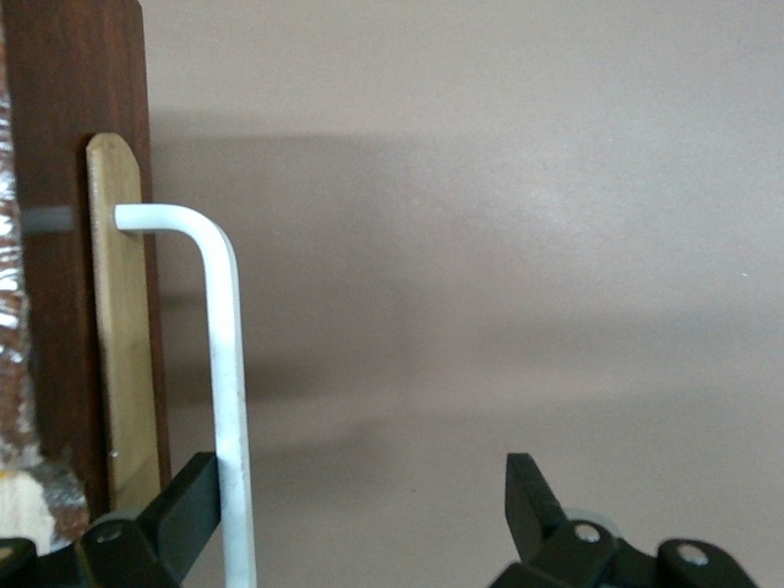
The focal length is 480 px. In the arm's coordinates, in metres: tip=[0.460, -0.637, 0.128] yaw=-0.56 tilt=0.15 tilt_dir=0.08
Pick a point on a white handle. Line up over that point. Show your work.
White handle: pixel (131, 217)
Going straight down, the gripper lands at: (355, 398)
Offset right in the picture ≈ -0.070 m
Offset up in the picture ≈ 0.089 m
Picture right, in the arm's axes = (cos(yaw), sin(yaw)) = (cos(-0.56), sin(-0.56)) = (0.847, -0.531)
Picture up, in the arm's axes = (-sin(yaw), cos(yaw)) = (0.531, 0.847)
Move = offset right · picture right + offset up · picture up = -0.070 · (0.847, -0.531) + 0.089 · (0.531, 0.847) = (-0.012, 0.113) m
Target = tip + move = (0.460, -0.637) + (-0.012, 0.113) = (0.448, -0.524) m
Length of the move = √((-0.012)² + 0.113²) = 0.114 m
Lined up already (within 0.02 m)? 0.114 ≥ 0.02, so no
